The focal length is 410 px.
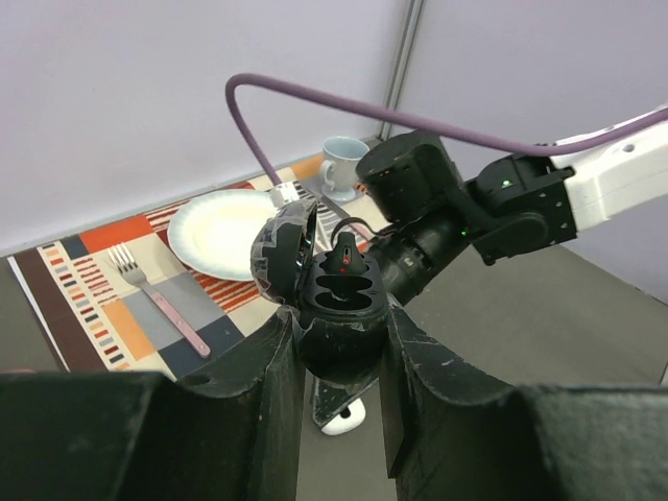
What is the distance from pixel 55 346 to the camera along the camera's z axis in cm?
45.3

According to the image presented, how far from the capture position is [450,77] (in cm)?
87.6

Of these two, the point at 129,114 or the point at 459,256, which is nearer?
the point at 129,114

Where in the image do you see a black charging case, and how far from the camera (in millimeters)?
[336, 313], 105 millimeters

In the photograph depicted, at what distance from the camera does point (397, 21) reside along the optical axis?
2.853ft

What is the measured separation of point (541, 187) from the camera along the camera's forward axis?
298mm

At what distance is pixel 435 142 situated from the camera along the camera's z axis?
0.30 metres

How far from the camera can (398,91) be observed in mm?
976

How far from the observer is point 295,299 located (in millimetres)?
106

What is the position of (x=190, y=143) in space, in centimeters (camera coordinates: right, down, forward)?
(-25.0, -18.1, 68.2)

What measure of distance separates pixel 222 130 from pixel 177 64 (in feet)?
0.46

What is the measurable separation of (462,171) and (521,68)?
0.789 feet

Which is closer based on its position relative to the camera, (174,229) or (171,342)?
(171,342)

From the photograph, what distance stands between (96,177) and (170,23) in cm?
24.6

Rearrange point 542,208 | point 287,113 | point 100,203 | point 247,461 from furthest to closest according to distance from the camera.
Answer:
point 287,113 > point 100,203 > point 542,208 > point 247,461

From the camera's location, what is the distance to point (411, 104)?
0.97m

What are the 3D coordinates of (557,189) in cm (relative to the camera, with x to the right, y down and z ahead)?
(16.0, -4.5, 29.7)

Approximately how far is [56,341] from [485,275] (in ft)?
1.98
